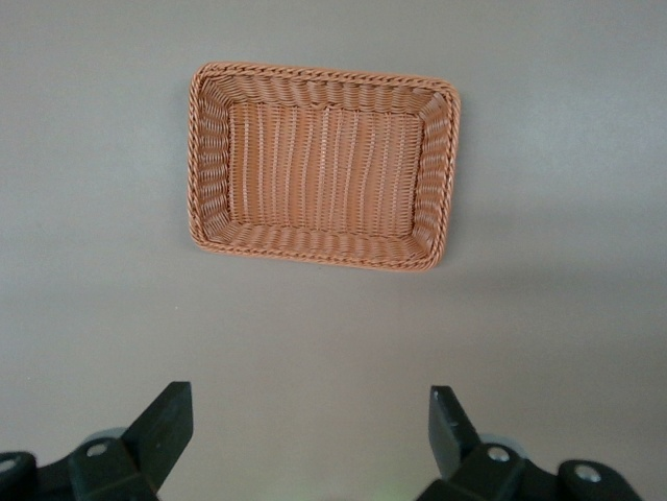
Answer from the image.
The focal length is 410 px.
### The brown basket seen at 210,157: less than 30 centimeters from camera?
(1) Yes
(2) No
(2)

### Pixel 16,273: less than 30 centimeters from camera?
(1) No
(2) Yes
(1)

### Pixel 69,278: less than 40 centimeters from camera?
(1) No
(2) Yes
(1)

